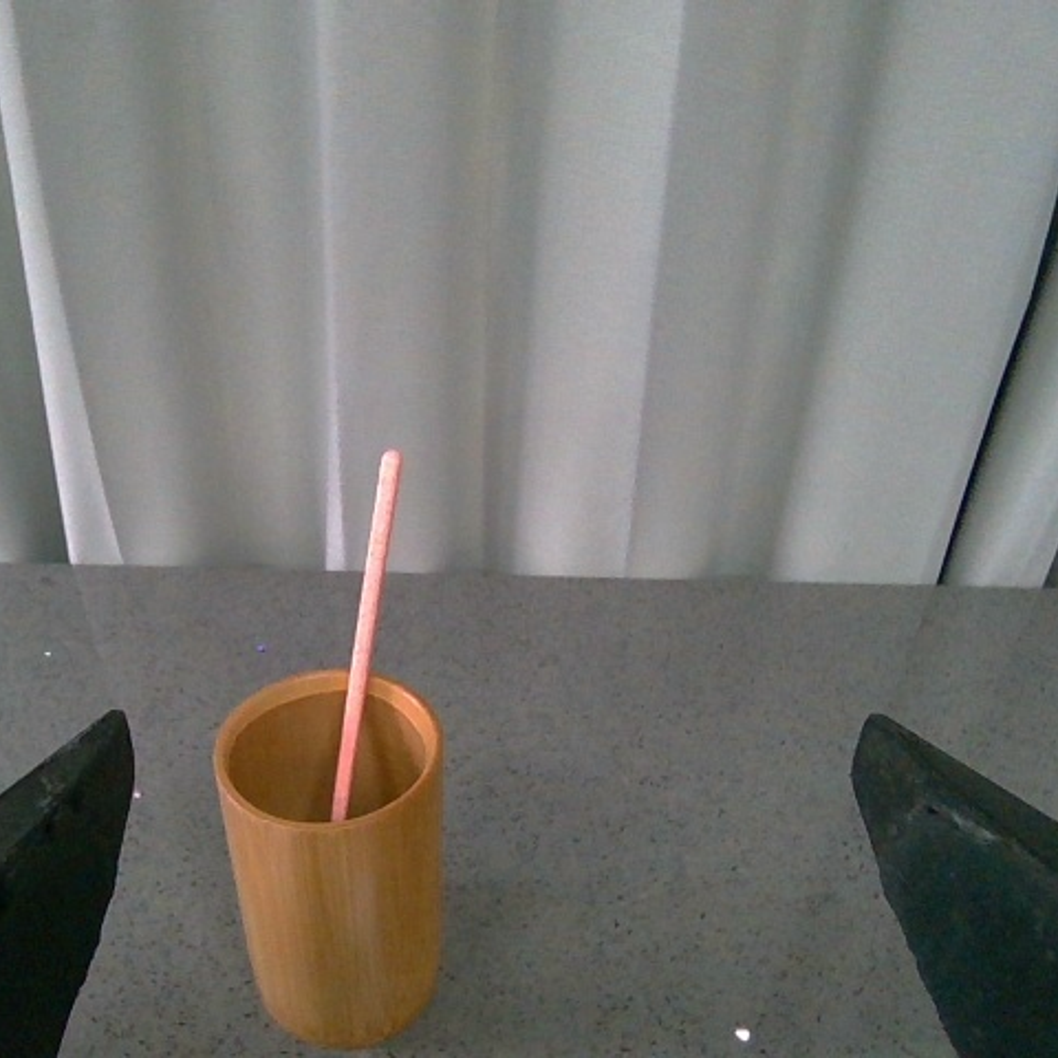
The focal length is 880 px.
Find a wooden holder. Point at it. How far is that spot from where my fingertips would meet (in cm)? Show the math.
Where the fingertips would meet: at (472, 737), depth ≈ 10.0 cm
Wooden holder: at (342, 898), depth ≈ 29.9 cm
Ahead = object depth - fingertip depth = 29.9 - 10.0 = 19.9 cm
Right of the fingertips ≈ -2.9 cm
Down from the fingertips ≈ 10.0 cm
Distance = √(ahead² + right² + down²) = √(19.9² + (-2.9)² + 10.0²) = 22.5 cm
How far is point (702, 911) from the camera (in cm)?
40.3
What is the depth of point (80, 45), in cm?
48.4
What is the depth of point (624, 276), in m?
0.537
